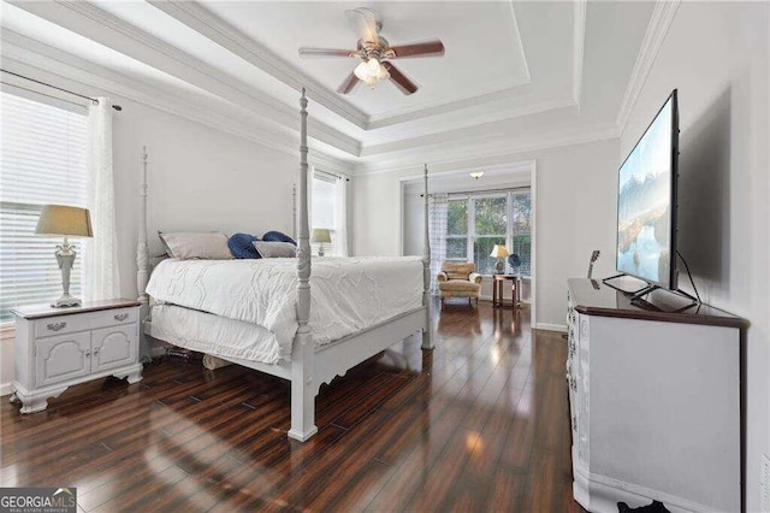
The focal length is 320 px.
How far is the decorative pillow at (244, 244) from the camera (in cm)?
340.8
